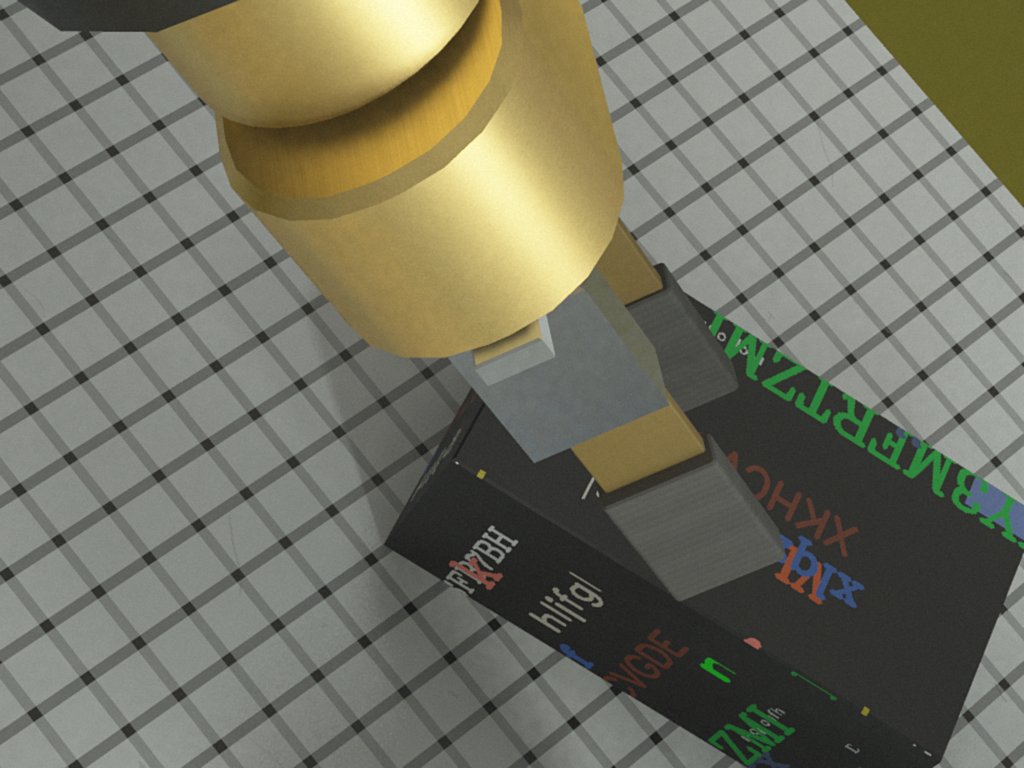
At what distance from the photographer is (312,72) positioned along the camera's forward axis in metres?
0.434

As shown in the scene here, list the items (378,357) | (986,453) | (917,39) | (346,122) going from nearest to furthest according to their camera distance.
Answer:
(346,122) → (378,357) → (986,453) → (917,39)

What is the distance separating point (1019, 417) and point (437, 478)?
9.42 inches

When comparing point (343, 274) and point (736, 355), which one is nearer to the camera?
point (343, 274)

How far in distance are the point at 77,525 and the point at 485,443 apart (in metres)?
0.119

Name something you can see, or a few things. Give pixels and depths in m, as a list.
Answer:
- box [772,637]: 0.788 m

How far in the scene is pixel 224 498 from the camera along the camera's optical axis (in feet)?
2.682

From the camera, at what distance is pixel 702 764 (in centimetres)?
83.4

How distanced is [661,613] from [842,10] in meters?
0.284

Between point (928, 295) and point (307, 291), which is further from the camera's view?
point (928, 295)

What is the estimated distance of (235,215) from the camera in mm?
861

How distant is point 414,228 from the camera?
44.1cm

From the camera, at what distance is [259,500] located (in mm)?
821

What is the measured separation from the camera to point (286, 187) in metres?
0.443

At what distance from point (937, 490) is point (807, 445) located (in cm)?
4.3

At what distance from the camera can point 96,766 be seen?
768 mm

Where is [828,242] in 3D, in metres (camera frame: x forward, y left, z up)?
(0.938, -0.105, 0.047)

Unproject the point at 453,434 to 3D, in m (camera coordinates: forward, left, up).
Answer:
(0.822, 0.017, -0.015)
